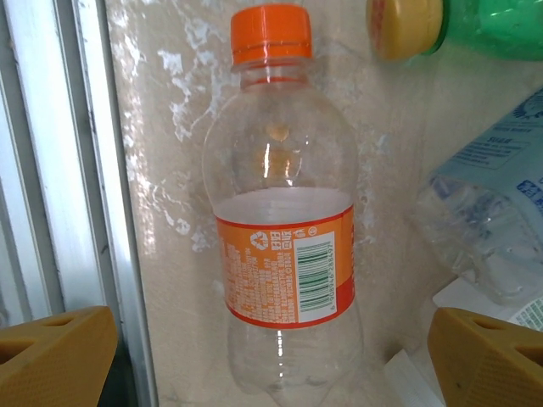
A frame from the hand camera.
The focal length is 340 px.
Which of the yellow cap at (411, 27) or the metal rail at (68, 212) would a right-to-left scan of the image pass over first? -> The yellow cap.
Which side of the metal rail at (68, 212) needs a block so the yellow cap at (411, 27) can't slide sideways into it, right or left, from the camera's view? -> Right.
